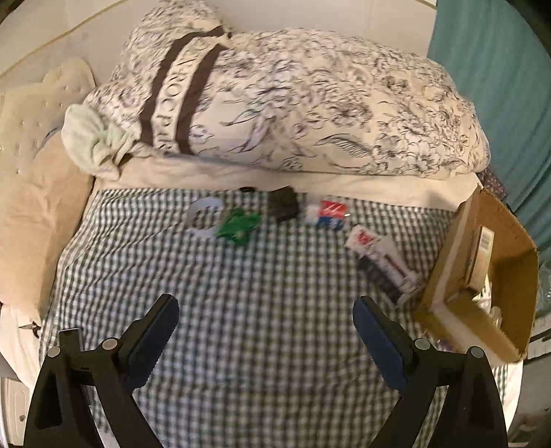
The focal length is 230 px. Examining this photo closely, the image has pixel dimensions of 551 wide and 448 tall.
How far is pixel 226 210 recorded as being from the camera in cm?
45.4

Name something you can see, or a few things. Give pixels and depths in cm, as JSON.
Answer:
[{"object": "checked cloth", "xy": [259, 277], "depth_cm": 37.9}, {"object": "rolled floral duvet", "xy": [311, 104], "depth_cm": 42.3}, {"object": "white tape roll", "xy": [203, 218], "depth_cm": 44.6}, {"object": "red-white-blue small jar", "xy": [329, 214], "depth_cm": 39.5}]

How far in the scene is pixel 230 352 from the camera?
30.8 cm

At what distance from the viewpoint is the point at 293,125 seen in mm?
426

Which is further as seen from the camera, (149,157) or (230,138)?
(149,157)

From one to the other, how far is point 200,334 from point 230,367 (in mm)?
72

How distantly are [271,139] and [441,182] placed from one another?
0.502 metres

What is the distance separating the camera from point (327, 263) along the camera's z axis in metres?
0.390

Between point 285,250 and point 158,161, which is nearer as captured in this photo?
point 285,250

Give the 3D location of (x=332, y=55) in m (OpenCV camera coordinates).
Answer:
(0.153, -0.451, 0.469)

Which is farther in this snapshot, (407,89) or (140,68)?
(407,89)

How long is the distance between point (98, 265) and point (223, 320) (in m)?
0.311

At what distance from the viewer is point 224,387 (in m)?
0.275

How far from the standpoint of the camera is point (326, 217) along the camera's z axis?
39.8 cm

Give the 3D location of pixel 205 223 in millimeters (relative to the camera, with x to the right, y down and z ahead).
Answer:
(-140, -1, 439)

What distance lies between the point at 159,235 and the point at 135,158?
294 millimetres

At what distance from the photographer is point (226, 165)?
527 millimetres

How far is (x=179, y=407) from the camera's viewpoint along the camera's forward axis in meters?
0.248
